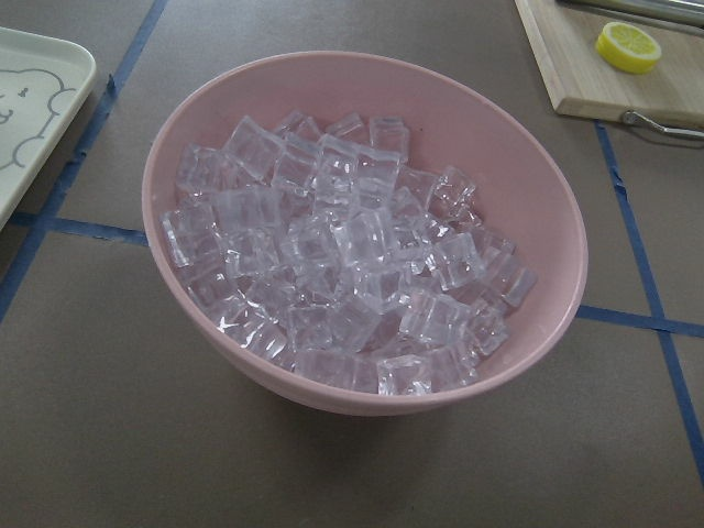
**farther from camera: the spot at pixel (539, 76) than the spot at pixel (223, 248)? Yes or no?**
Yes.

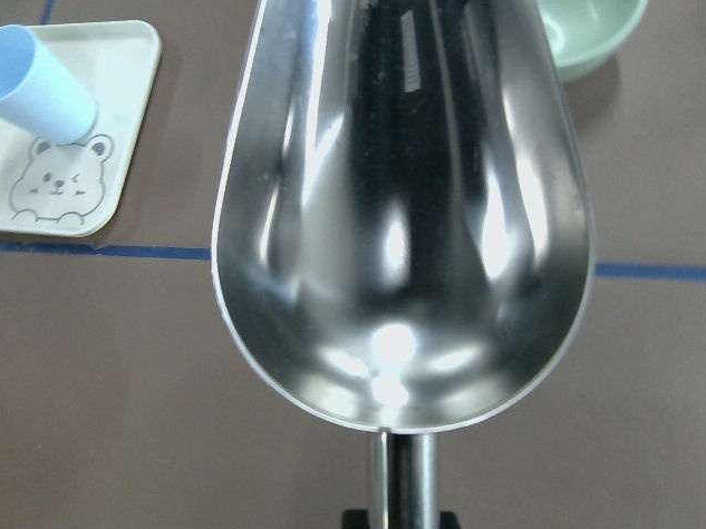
**farther from camera: the spot at pixel (620, 84) than the spot at pixel (334, 400)? Yes or no?**
Yes.

